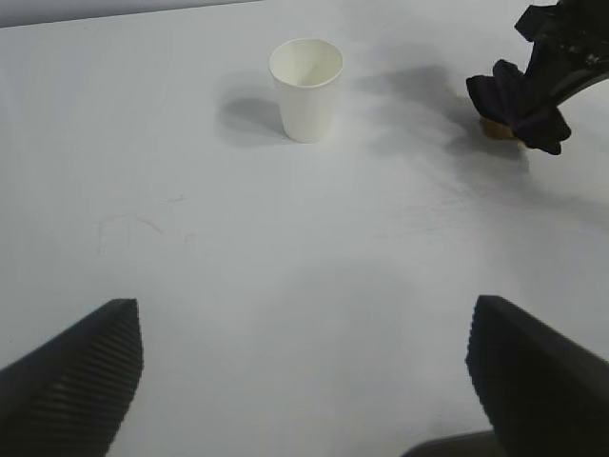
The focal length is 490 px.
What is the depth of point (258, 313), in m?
0.391
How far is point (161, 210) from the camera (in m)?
0.457
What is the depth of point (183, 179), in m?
0.480
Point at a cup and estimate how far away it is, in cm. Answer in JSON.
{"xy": [305, 67], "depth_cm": 49.7}
